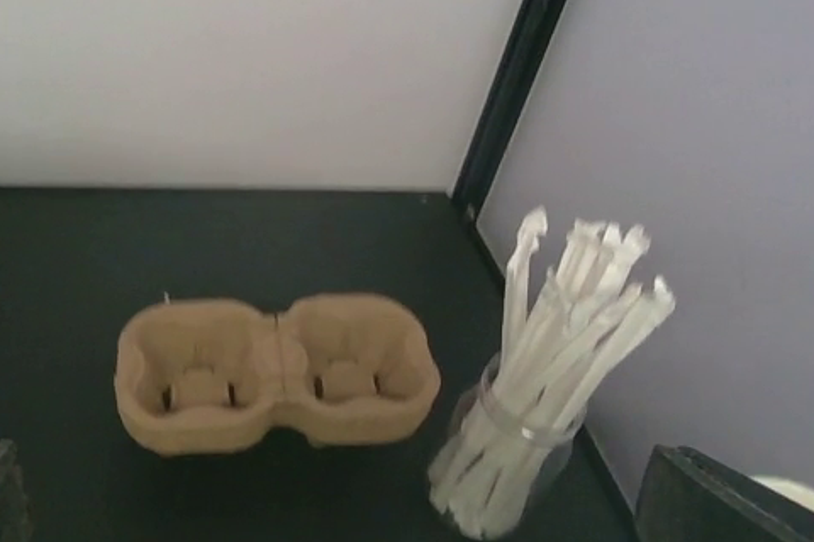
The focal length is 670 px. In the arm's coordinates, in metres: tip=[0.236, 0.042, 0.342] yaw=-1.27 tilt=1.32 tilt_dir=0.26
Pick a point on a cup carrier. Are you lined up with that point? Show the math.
Cup carrier: pixel (273, 375)
Spot straight below the gripper: below the picture
Gap right in the picture: about 0.007 m
Gap up in the picture: about 0.231 m
Picture right, in the arm's axes = (cos(yaw), sin(yaw)) = (cos(-1.27), sin(-1.27)) = (0.296, -0.955)
Picture up, in the arm's axes = (-sin(yaw), cos(yaw)) = (0.955, 0.296)
Move = gap right * picture right + gap up * picture up = 0.007 * (0.296, -0.955) + 0.231 * (0.955, 0.296) = (0.223, 0.062) m
New position = tip + move = (0.236, 0.042) + (0.223, 0.062) = (0.459, 0.104) m
Length of the move = sqrt(0.223^2 + 0.062^2) = 0.231 m
Lined up (within 0.02 m)? 0.231 >= 0.02, so no
